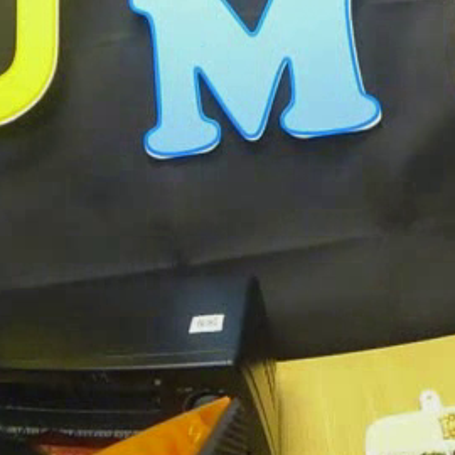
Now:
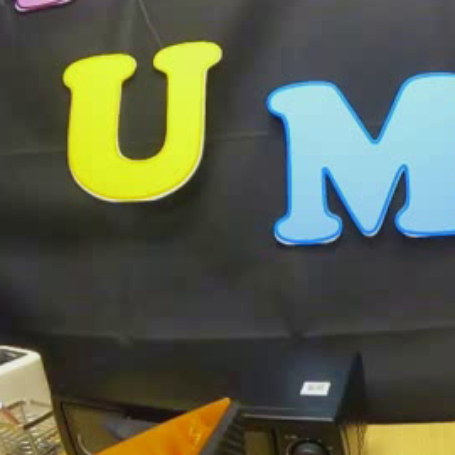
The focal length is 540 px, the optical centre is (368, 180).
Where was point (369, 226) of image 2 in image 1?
[252, 129]
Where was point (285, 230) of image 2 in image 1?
[157, 141]
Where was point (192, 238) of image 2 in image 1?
[54, 163]
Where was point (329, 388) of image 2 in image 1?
[223, 322]
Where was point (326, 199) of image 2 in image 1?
[200, 103]
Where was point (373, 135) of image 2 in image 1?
[250, 27]
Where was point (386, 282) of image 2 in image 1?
[276, 192]
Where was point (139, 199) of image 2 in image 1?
out of view
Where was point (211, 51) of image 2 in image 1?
out of view
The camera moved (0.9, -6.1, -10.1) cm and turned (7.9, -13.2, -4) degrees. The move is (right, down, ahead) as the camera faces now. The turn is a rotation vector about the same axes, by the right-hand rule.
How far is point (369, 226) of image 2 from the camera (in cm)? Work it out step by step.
In image 1: (252, 129)
Lens distortion: too large to triangulate
Estimated depth ≈ 83.0 cm
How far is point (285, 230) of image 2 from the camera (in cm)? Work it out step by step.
In image 1: (157, 141)
Lens distortion: too large to triangulate
Estimated depth ≈ 84.0 cm
